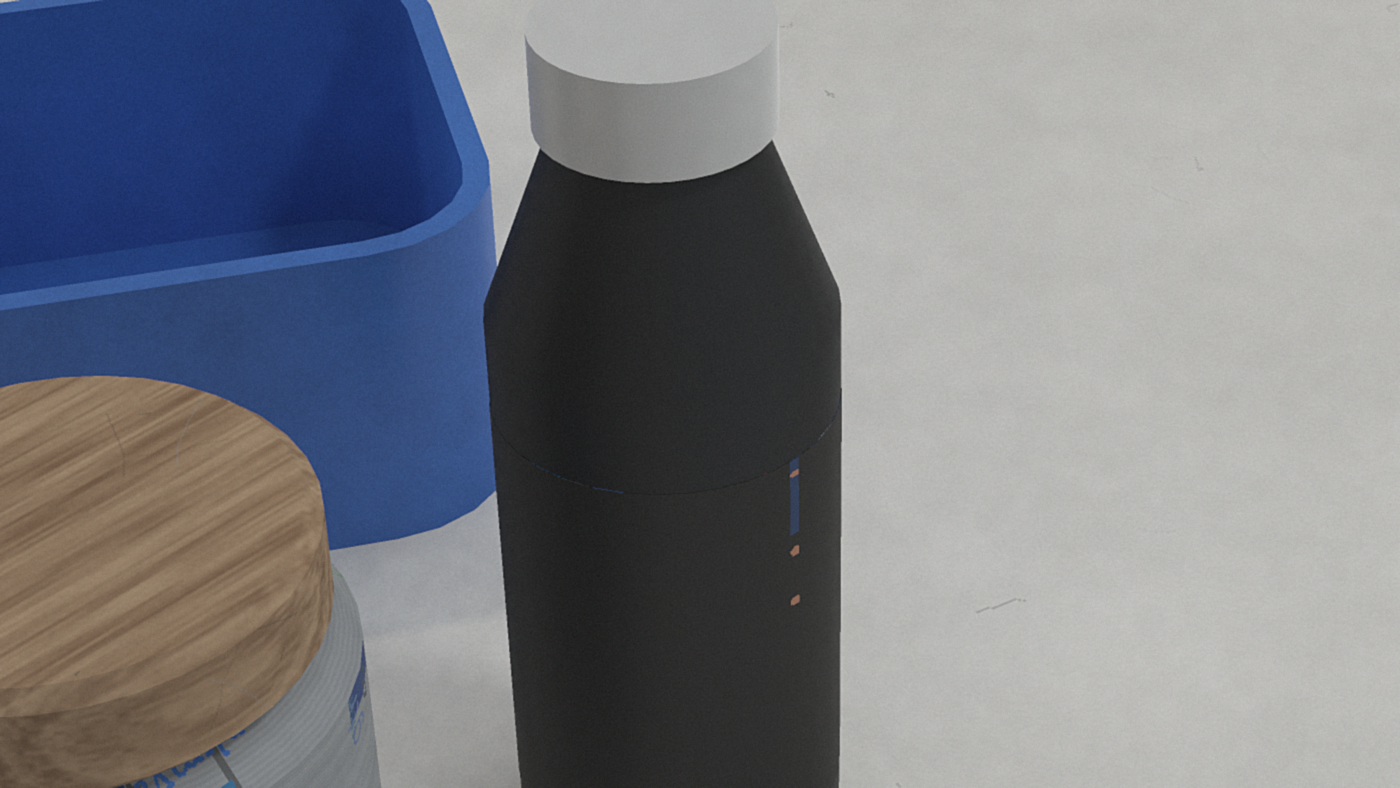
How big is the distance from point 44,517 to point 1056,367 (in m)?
0.239

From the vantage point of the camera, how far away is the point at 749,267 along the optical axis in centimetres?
33.9

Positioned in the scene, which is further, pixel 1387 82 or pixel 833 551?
pixel 1387 82

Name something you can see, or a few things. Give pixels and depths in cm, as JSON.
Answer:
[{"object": "bottle", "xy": [666, 413], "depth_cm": 34.0}]

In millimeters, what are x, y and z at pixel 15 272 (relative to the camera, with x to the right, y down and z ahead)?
(-128, -23, 532)

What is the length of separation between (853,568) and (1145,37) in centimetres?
19.2

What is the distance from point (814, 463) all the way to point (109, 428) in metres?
0.089

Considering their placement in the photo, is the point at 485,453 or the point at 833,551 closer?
the point at 833,551

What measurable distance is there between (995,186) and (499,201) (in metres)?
0.097

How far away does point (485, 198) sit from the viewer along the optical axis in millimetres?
451

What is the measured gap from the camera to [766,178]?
341 mm

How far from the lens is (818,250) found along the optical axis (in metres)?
0.353

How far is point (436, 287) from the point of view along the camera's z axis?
44.5 cm

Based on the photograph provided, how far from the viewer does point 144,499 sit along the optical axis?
1.009ft

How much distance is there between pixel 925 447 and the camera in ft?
1.590

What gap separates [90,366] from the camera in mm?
435

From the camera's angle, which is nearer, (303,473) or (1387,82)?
(303,473)

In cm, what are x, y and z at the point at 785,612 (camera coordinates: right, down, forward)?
(1.1, 2.8, 36.5)
